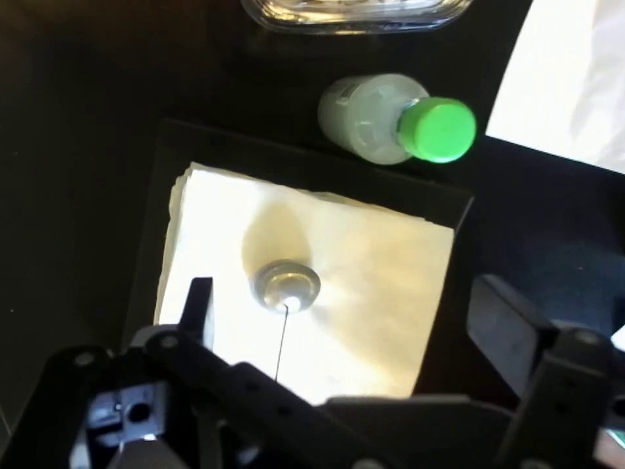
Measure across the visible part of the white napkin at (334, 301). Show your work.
True size ≈ 16.8 cm
Endpoints: (165, 257), (431, 327)
Size in the image = √((431 − 165)² + (327 − 257)²) = 275 px
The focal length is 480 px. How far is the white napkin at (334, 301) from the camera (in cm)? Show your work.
Depth = focal length × true size / size in the image = 480 × 16.8 / 275 = 29.3 cm
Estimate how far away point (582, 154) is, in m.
0.36
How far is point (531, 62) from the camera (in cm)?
34.3
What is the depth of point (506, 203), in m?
0.38
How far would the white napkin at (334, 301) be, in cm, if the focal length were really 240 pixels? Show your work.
Depth = focal length × true size / size in the image = 240 × 16.8 / 275 = 14.7 cm
